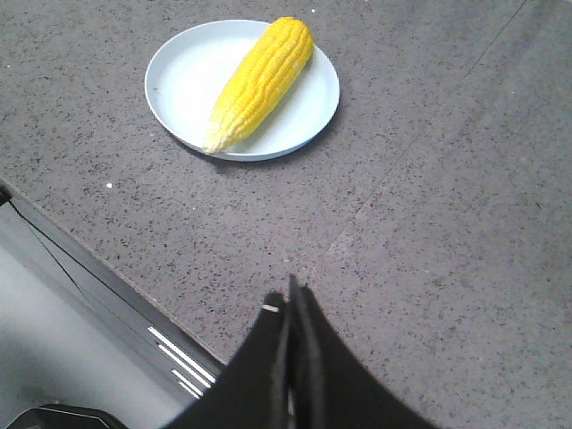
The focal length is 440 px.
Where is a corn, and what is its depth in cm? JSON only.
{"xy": [273, 64], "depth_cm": 40.6}
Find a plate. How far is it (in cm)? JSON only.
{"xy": [189, 71], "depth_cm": 45.0}
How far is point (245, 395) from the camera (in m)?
0.070
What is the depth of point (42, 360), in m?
1.035
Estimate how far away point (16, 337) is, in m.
1.057
